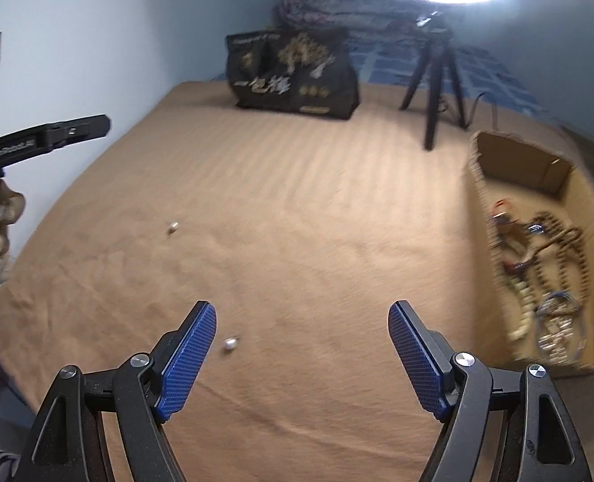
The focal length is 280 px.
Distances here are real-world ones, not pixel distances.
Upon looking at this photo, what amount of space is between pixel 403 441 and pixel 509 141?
33.0 cm

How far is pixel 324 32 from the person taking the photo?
315 millimetres

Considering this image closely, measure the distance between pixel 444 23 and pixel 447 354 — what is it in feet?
1.307

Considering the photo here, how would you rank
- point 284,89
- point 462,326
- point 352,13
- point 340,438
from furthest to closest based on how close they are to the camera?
point 352,13 > point 284,89 > point 462,326 > point 340,438

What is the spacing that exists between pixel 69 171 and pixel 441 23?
2.253 ft

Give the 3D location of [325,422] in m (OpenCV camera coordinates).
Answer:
(0.020, 0.133, 0.169)

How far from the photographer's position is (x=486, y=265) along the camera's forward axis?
171mm

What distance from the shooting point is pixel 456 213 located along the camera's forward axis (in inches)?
10.35

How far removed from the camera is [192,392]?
192 mm

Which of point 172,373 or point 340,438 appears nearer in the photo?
point 172,373

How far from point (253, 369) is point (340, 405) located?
0.241ft

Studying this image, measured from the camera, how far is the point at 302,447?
15.9 centimetres

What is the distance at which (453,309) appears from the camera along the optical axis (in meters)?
0.203

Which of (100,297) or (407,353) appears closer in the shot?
(407,353)

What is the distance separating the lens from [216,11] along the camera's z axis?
1.979 feet

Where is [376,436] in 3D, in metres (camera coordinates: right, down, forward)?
(0.056, 0.142, 0.156)

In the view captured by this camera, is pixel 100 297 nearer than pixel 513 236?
No

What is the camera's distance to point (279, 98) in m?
0.428

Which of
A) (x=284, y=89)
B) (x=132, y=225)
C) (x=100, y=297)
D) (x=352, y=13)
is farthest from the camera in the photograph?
(x=352, y=13)

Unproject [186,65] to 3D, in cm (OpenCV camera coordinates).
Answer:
(-30.8, -47.9, 60.1)

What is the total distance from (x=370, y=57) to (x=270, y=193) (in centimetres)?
63.5

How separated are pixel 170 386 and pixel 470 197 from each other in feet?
0.949

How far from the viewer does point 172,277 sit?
264mm
